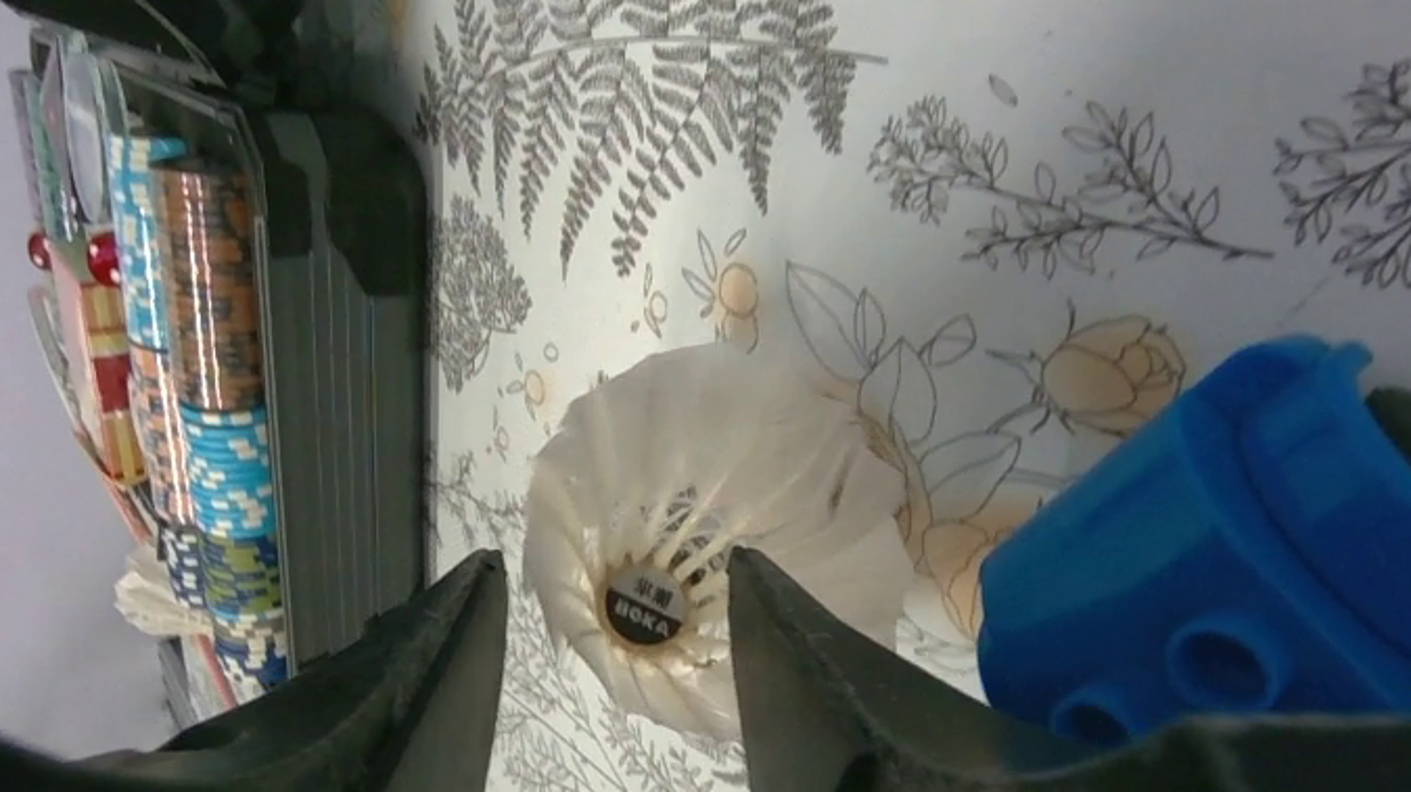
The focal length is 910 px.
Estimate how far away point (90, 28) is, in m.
0.31
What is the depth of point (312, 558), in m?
0.29
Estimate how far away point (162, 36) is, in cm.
25.3
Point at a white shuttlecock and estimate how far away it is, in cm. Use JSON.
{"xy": [707, 458], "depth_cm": 14.5}
